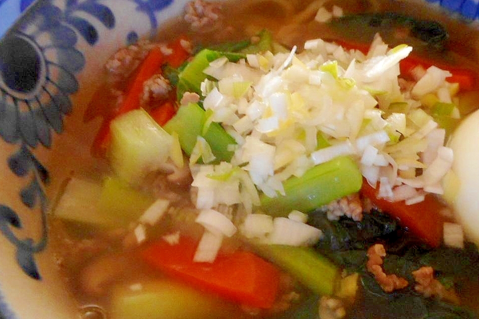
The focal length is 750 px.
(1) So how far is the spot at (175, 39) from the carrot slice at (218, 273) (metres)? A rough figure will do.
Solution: 0.09 m
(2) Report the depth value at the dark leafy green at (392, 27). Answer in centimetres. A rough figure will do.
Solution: 27 cm
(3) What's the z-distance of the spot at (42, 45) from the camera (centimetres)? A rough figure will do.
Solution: 22 cm
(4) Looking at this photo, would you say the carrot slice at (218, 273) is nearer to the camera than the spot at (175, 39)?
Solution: yes
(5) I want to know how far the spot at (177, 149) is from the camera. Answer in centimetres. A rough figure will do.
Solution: 23 cm
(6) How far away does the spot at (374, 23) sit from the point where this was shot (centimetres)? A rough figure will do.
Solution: 27 cm
